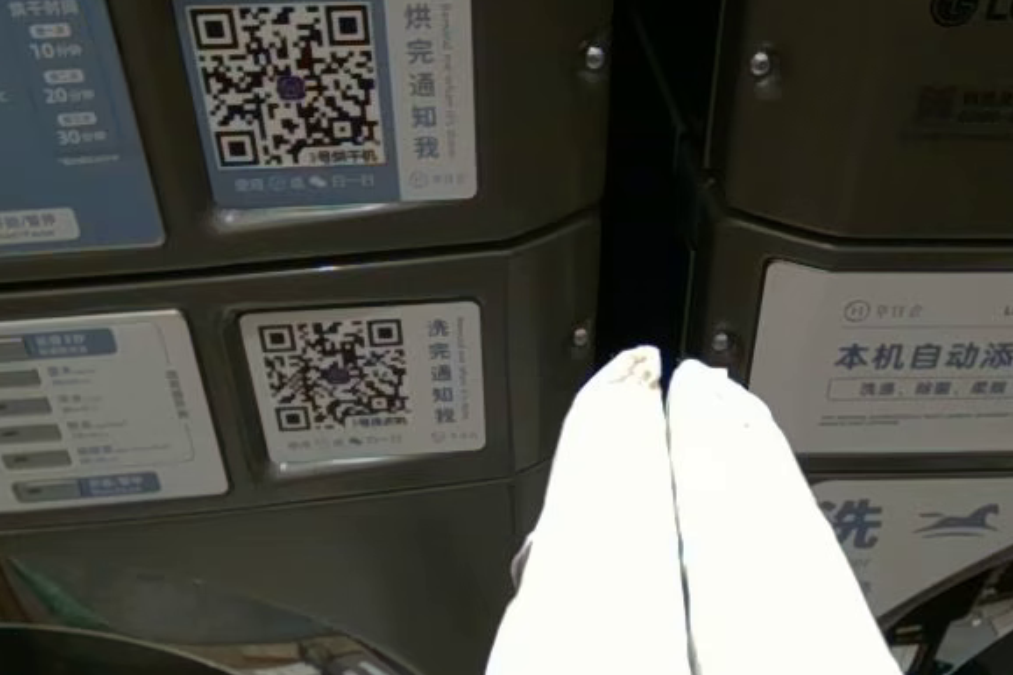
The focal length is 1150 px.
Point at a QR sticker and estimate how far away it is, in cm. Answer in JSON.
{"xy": [288, 55], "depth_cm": 40.5}
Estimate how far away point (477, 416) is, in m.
0.541
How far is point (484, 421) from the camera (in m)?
0.545
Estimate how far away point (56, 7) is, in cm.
37.7
